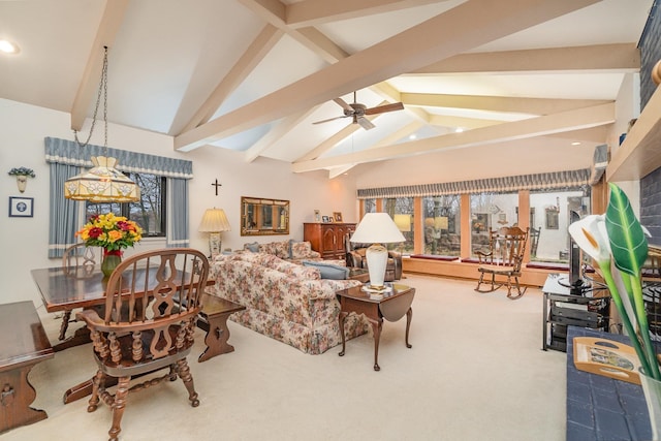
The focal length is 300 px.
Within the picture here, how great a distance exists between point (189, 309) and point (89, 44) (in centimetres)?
314

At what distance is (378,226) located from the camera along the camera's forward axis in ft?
9.01

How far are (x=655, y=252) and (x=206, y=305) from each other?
130 inches

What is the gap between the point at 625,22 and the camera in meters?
2.25

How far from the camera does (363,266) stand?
6.53 meters

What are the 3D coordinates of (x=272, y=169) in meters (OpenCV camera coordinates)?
(-1.33, -1.15, 6.89)

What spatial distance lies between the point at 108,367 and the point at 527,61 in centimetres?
403

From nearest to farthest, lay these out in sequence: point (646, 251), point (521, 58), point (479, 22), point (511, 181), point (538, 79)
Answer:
point (646, 251), point (479, 22), point (521, 58), point (538, 79), point (511, 181)

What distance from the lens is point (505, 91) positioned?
3.95 m

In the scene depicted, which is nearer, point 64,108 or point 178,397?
point 178,397

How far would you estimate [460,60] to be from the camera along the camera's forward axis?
123 inches

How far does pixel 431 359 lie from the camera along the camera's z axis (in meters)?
2.73

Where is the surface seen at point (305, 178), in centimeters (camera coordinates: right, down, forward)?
(-64, -107, 767)

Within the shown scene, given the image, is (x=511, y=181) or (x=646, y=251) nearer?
(x=646, y=251)

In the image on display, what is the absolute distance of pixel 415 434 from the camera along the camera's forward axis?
1778 mm

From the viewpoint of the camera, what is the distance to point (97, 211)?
442cm

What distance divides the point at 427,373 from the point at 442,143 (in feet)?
12.6

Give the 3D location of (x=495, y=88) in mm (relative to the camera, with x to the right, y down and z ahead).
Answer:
(2112, -1695, 3887)

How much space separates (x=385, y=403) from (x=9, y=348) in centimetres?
243

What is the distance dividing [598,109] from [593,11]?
1901 mm

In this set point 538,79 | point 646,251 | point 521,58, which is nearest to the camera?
point 646,251

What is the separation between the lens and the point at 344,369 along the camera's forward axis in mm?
2545

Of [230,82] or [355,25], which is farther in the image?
[230,82]
